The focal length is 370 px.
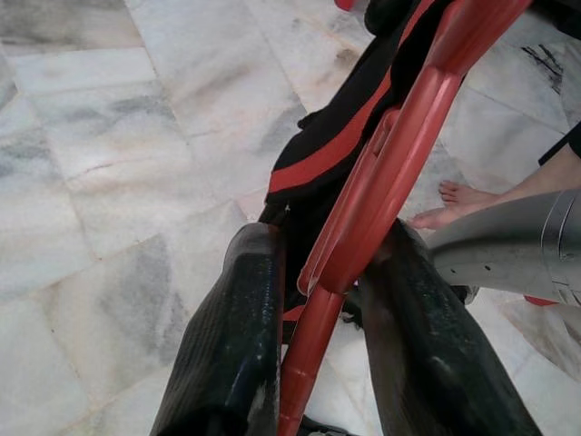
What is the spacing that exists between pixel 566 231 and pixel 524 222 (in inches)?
1.54

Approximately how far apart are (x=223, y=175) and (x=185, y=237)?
0.17 meters

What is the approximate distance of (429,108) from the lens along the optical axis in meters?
0.07

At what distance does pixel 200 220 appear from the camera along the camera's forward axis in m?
0.82

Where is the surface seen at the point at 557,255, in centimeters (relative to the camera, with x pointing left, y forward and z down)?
(-20.4, 28.7, 2.8)

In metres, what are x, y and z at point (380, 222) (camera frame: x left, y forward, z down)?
(-0.016, 0.070, 0.001)

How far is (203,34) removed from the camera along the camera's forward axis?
1009 millimetres

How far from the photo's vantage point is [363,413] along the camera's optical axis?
2.376 feet

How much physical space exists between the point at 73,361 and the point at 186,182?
41.5cm

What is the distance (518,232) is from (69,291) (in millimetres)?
756

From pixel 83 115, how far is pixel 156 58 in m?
0.24

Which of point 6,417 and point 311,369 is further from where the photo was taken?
point 6,417

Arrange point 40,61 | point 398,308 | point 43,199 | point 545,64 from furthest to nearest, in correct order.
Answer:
1. point 545,64
2. point 40,61
3. point 43,199
4. point 398,308

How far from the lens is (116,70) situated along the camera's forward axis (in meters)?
0.92

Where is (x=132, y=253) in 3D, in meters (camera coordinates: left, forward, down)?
(0.339, 0.760, 0.071)

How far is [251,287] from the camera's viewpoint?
0.06 metres

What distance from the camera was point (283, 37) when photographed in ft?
3.49

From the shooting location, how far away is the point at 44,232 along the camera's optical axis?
2.439 feet

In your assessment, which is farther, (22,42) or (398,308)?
(22,42)

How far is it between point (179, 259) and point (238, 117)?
0.39m

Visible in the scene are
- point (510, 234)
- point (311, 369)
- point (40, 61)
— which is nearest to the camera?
point (311, 369)

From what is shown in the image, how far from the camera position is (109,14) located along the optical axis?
97.1 centimetres

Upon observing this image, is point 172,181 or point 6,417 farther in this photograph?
point 172,181
